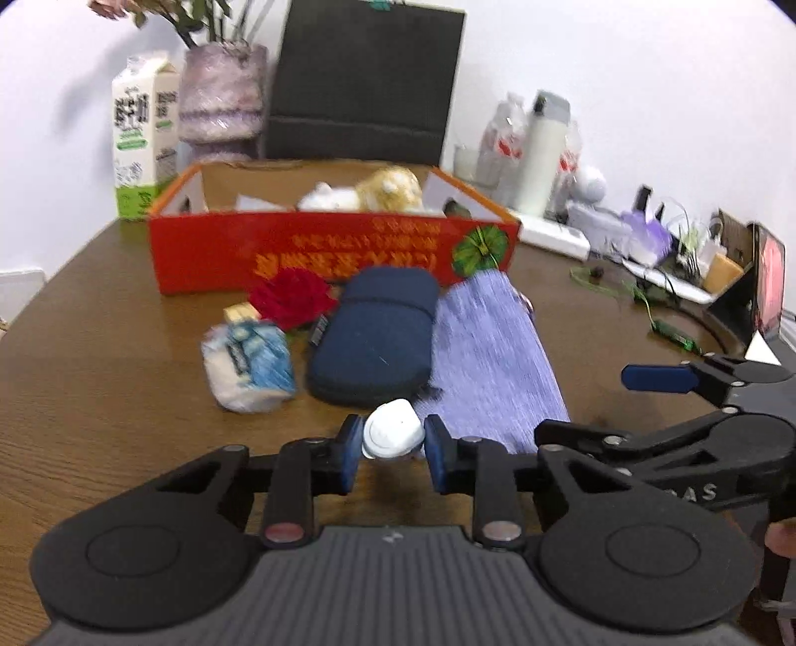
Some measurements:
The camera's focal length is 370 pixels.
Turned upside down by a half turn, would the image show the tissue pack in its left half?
no
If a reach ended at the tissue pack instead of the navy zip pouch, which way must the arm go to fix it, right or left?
right
